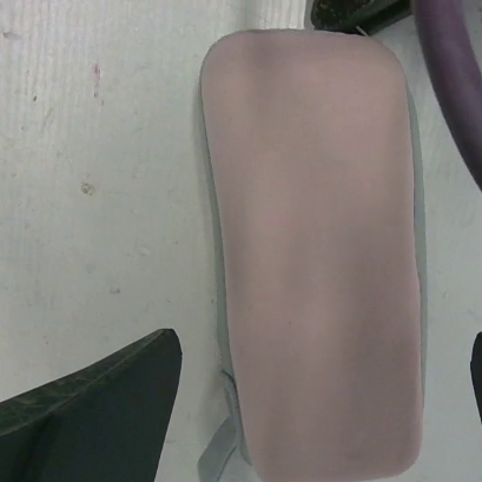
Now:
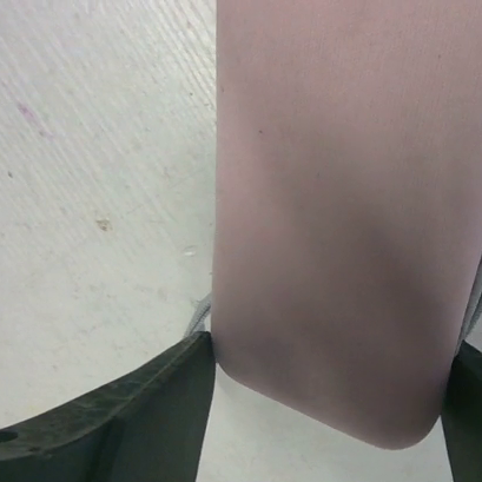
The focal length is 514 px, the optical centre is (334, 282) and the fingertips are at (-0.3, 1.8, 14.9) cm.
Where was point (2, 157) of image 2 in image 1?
[46, 83]
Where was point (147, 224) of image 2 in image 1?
[125, 211]
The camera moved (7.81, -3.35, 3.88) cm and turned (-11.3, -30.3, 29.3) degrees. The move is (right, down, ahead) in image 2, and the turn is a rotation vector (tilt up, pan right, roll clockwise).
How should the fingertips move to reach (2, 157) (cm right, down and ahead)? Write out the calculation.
Match in image 1: (46, 83)
Lens distortion: small
Corrected for the turn = (46, 83) rotated by (11.3, 30.3, -29.3) degrees = (250, 96)
Parallax in x = 250 - 2 = 248 px
Pixels from centre = 250 - 334 = -84 px
Depth = (focal length · move right - pixels from centre · move ahead) / parallax = (514 · 7.81 - (-84) · 3.88) / 248 = (4014.34 - (-325.92)) / 248 = 4340.26 / 248 = 17.5 cm
Right of the camera ≈ -11.5 cm
Down from the camera ≈ -4.3 cm
Offset = (right, down, depth) - fingertips = (-11.5, -4.3, 17.5) - (-0.3, 1.8, 14.9) = (-11.2, -6.1, 2.6) cm
Between the fingers? no
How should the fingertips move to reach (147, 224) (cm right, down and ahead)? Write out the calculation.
Match in image 1: (125, 211)
Lens distortion: small
Corrected for the turn = (125, 211) rotated by (11.3, 30.3, -29.3) degrees = (362, 157)
Parallax in x = 362 - 147 = 215 px
Pixels from centre = 362 - 334 = 28 px
Depth = (focal length · move right - pixels from centre · move ahead) / parallax = (514 · 7.81 - 28 · 3.88) / 215 = (4014.34 - 108.64) / 215 = 3905.7 / 215 = 18.2 cm
Right of the camera = (x - centre x) · depth / focal length = (147 - 334) · 18.2 / 514 = -6.6 cm
Down from the camera = (y - centre y) · depth / focal length = (224 - 282) · 18.2 / 514 = -2.1 cm
Offset = (right, down, depth) - fingertips = (-6.6, -2.1, 18.2) - (-0.3, 1.8, 14.9) = (-6.3, -3.9, 3.3) cm
Between the fingers? no
